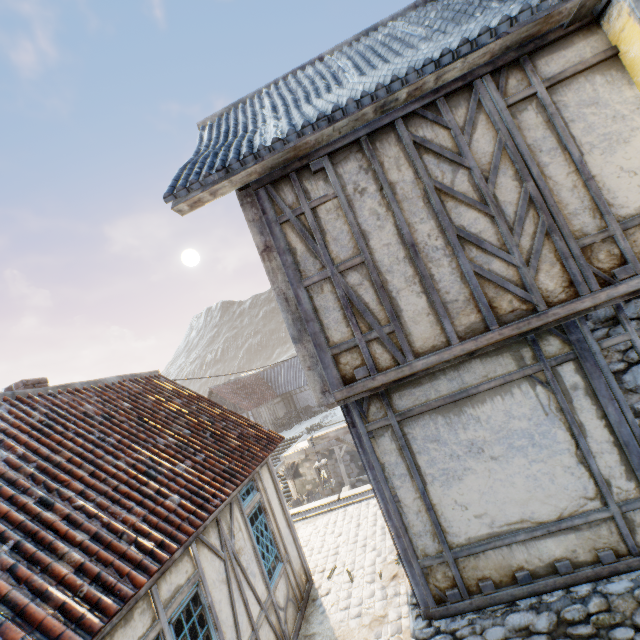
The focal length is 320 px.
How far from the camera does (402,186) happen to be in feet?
12.6

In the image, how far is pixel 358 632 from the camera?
5.49 m

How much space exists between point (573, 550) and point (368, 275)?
4088mm

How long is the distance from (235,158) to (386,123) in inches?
73.3

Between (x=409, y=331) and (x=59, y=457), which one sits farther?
(x=59, y=457)

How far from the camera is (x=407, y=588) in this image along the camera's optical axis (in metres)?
4.70

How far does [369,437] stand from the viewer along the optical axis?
4.31 m

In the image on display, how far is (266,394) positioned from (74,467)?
1054 inches

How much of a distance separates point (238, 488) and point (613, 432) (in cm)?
572

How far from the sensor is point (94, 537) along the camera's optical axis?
3.81 metres

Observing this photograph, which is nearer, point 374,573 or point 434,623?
point 434,623

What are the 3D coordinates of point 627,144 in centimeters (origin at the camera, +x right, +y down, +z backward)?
(329, -188, -342)

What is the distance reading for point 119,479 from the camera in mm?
4840

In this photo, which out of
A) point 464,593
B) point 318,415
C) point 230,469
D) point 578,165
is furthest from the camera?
point 318,415

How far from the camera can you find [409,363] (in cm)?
367

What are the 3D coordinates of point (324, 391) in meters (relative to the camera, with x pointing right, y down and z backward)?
(0.06, 0.88, -3.92)

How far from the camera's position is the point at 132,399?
292 inches

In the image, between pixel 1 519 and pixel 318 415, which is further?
pixel 318 415

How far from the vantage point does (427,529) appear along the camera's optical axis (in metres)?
4.12

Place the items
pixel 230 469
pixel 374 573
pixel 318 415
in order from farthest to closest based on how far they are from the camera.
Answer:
pixel 318 415
pixel 374 573
pixel 230 469

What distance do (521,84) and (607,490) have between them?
15.8ft

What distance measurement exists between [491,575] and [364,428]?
2.31m

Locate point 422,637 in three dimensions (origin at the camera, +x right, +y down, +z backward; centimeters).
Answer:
(125, 388, -391)
